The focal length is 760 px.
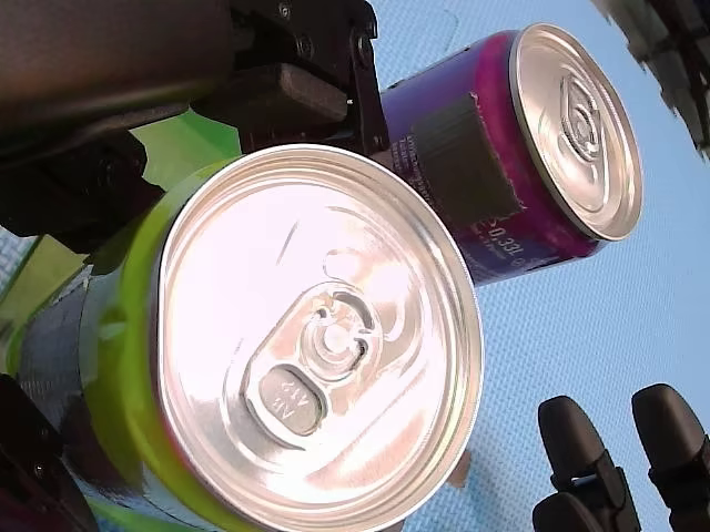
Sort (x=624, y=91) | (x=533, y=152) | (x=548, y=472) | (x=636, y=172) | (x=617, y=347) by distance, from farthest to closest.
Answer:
(x=624, y=91), (x=617, y=347), (x=548, y=472), (x=636, y=172), (x=533, y=152)

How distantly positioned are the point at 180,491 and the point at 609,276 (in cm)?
39.1

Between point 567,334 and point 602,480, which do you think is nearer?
point 602,480

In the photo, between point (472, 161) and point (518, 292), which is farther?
point (518, 292)

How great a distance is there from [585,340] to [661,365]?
103 millimetres

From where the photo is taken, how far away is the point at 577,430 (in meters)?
0.284

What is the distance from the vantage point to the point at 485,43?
0.150 meters

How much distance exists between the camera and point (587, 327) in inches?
15.37

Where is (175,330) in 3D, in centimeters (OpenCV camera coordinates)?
(-1.4, 0.3, 8.5)

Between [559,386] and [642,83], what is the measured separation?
30.0 centimetres

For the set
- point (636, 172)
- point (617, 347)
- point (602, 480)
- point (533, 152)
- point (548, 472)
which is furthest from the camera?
point (617, 347)

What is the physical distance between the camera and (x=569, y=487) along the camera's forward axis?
0.944 ft

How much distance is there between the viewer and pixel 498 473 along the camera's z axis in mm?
326

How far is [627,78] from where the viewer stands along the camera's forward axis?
0.496 metres

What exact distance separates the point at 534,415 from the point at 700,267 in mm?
278

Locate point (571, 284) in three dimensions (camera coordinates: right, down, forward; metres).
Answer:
(0.148, -0.011, 0.388)

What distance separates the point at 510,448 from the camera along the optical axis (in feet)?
1.096

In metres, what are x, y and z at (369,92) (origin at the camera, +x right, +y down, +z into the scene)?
(0.012, -0.038, 0.130)

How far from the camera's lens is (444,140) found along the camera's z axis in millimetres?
151

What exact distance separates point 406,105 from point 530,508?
0.794 feet

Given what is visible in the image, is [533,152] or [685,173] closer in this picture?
[533,152]

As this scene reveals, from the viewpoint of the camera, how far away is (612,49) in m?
0.494
